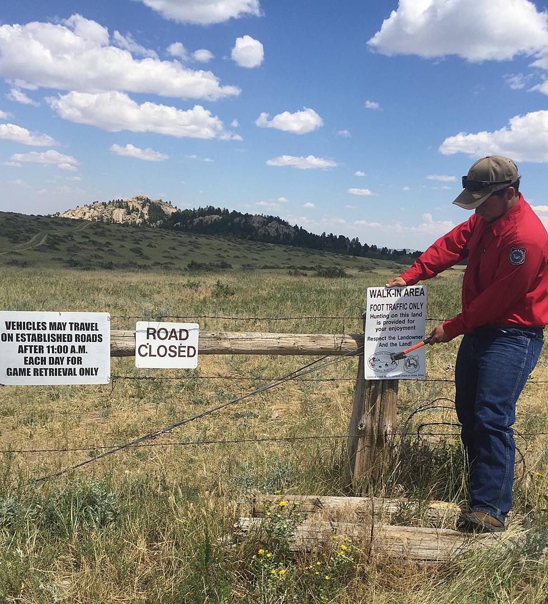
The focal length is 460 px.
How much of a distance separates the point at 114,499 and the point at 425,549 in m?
2.12

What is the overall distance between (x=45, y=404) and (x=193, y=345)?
408cm

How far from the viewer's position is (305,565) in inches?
107

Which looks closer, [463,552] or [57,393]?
[463,552]

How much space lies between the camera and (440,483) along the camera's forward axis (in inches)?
138

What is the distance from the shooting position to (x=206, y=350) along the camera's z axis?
3299mm

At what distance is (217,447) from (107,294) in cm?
1053

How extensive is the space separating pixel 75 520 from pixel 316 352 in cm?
198

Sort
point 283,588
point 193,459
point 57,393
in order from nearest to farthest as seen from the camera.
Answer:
point 283,588 < point 193,459 < point 57,393

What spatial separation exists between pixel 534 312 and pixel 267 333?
1794mm

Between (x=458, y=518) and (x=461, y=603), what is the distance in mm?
702

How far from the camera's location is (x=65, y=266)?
2797cm

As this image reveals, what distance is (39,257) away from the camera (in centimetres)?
3175

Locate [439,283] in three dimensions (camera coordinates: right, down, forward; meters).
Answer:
(8.67, -0.97, 23.98)

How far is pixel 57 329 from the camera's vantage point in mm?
3068

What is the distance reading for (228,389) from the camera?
7.04 metres

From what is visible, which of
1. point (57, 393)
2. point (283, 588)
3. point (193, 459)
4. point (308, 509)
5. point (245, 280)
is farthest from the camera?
point (245, 280)

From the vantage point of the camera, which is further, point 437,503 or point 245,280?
point 245,280

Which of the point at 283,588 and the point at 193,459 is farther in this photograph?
the point at 193,459

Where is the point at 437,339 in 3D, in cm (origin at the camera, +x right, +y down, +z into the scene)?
(113, 26, 319)

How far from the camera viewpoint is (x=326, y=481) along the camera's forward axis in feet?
11.7

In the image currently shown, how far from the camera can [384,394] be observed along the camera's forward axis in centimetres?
349

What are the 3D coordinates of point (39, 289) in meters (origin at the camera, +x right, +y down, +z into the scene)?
(-7.32, -0.40, 14.34)
